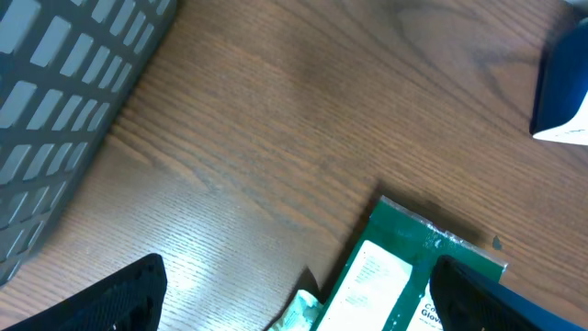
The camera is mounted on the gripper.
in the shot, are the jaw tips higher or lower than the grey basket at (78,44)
Lower.
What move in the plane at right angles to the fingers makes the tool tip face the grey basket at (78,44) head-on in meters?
0.122 metres to the left and 0.060 metres up.
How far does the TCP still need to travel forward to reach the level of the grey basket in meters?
0.109 metres.
